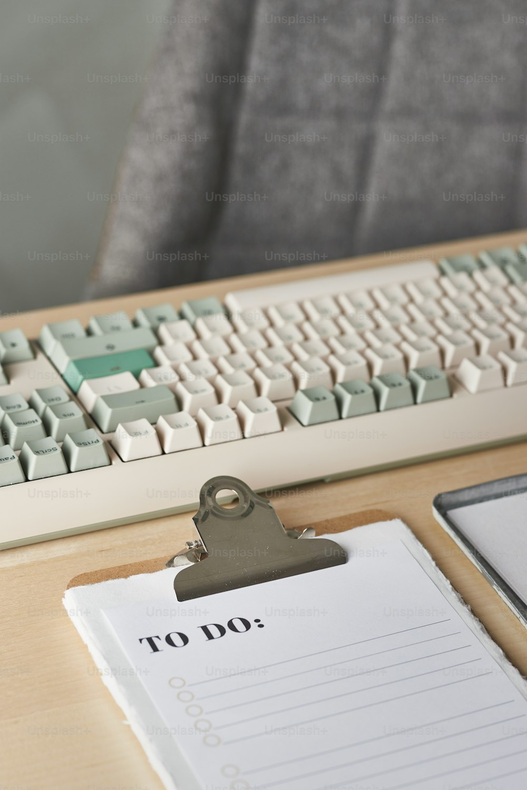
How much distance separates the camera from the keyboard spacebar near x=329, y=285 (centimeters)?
62.8 cm

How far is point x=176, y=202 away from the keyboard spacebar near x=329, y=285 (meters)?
0.198 m

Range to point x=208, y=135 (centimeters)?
78.2 cm

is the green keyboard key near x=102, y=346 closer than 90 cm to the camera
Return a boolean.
true

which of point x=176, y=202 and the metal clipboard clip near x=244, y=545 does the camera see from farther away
point x=176, y=202

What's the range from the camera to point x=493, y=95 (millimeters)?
836 mm

